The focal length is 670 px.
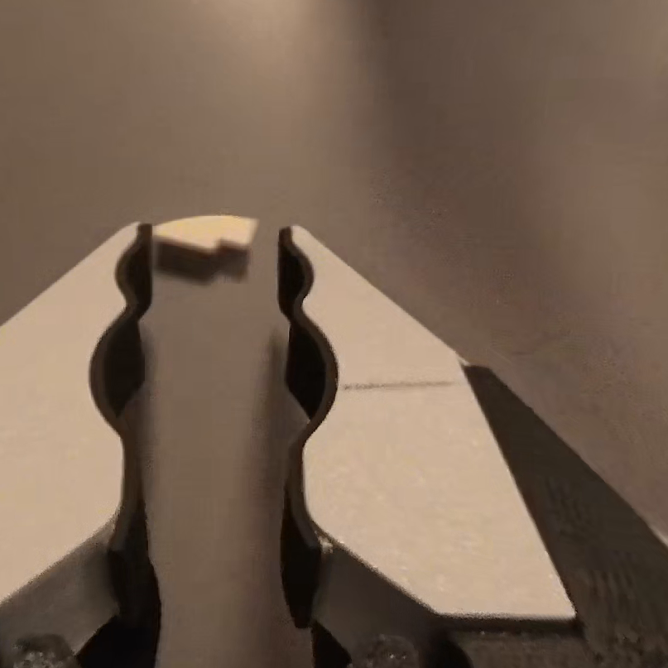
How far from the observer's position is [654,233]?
188 mm

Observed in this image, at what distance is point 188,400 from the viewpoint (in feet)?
0.551

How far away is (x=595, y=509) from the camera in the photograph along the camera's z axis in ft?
0.267

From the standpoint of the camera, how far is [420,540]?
75mm

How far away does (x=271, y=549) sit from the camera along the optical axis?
0.169m
